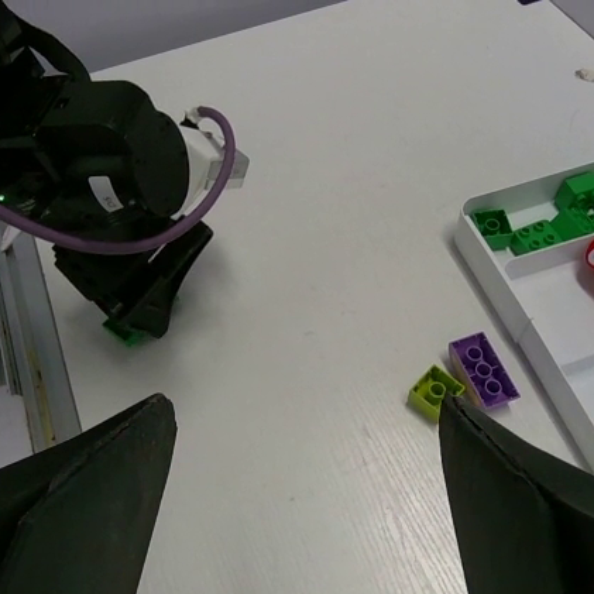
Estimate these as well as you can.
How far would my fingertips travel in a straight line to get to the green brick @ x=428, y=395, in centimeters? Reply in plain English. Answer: The green brick @ x=428, y=395 is located 30.3 cm from the end effector's fingertips.
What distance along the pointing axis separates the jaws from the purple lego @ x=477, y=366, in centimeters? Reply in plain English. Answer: The gripper's remaining advance to be level with the purple lego @ x=477, y=366 is 19.0 cm.
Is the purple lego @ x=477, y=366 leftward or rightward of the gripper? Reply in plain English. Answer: To line up with the purple lego @ x=477, y=366, the gripper must shift right.
